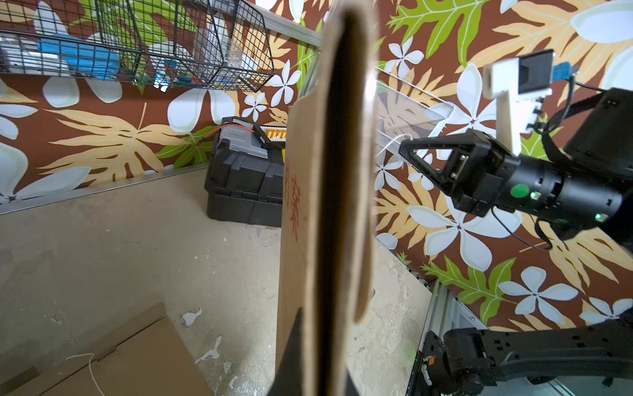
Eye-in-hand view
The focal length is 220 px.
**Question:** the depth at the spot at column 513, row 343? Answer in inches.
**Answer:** 15.1

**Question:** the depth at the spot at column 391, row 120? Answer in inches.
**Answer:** 27.1

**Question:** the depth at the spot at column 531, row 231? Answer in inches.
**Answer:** 21.8

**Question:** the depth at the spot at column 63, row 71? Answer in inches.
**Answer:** 10.0

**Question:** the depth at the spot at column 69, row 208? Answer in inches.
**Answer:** 16.6

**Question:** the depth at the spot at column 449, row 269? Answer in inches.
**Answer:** 27.8

